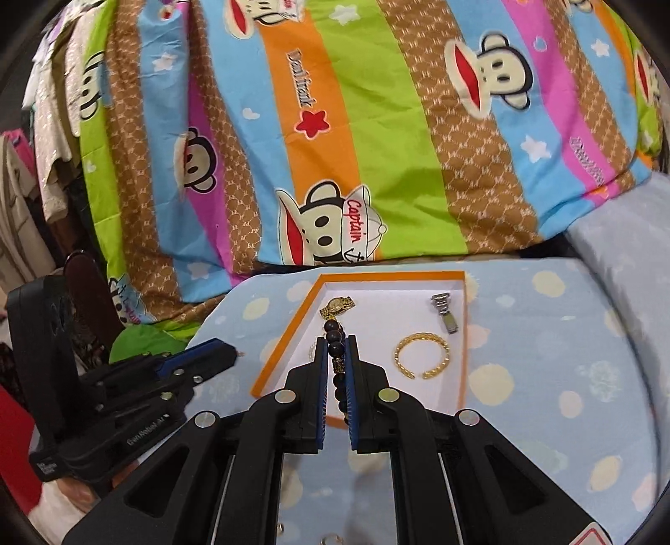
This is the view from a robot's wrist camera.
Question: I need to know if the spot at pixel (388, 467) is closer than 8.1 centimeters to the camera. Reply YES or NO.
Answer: NO

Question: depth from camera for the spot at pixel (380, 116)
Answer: 41.2 centimeters from the camera.

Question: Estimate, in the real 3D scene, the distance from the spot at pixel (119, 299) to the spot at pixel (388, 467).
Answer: That's roughly 67.8 centimeters.

